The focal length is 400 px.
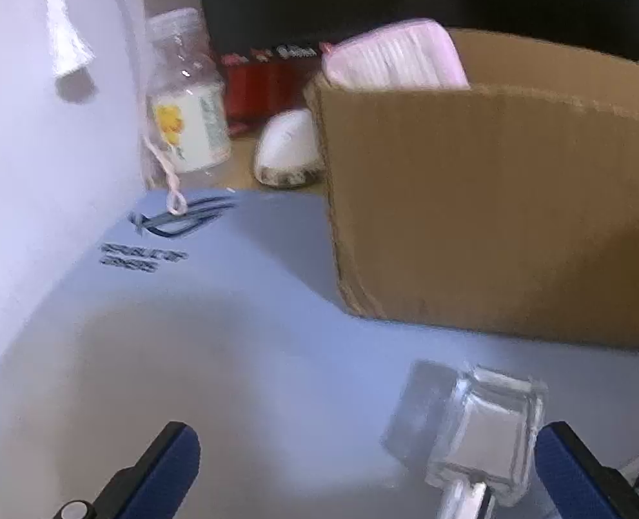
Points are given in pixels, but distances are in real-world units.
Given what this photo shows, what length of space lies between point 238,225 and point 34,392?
16.6 centimetres

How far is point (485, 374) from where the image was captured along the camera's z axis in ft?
0.43

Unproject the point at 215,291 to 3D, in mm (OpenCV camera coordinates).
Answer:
(-57, 16, 210)

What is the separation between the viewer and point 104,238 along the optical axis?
283mm

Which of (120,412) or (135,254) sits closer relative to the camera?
(120,412)

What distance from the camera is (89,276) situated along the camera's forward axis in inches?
9.73

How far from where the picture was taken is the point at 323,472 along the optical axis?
124mm

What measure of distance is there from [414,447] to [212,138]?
0.853 ft

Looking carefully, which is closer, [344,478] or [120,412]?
[344,478]

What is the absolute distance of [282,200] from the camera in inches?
10.79

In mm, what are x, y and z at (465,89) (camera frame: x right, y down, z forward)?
(38, -48, 97)

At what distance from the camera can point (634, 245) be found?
10.3 centimetres

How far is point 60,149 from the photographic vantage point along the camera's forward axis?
0.27 meters

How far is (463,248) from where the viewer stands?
5.19 inches

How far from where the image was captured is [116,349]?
188mm

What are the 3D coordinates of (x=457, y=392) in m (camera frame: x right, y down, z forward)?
(0.051, 0.049, 0.135)

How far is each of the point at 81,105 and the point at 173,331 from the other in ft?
0.78

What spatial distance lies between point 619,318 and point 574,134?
0.278ft

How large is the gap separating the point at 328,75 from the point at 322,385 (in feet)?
0.38

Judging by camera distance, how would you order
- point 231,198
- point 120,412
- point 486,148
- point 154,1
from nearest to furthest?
point 486,148 → point 120,412 → point 231,198 → point 154,1

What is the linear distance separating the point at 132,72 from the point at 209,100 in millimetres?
131

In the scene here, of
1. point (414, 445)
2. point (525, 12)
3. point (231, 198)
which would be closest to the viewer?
point (414, 445)

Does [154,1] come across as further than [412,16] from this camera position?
Yes
